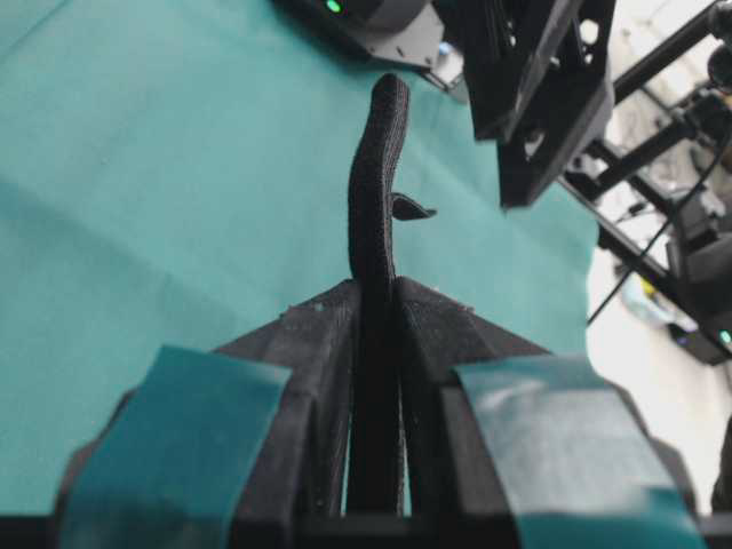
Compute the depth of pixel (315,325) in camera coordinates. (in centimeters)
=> About 11.3cm from the camera.
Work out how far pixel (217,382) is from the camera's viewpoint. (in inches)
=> The depth is 3.3in.
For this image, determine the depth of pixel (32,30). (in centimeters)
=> I'd say 39.8cm.
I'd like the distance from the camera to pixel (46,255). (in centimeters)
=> It's roughly 32.8cm from the lens.
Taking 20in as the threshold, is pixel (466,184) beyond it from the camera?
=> yep
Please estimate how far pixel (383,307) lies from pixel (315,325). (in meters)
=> The distance is about 0.042m.
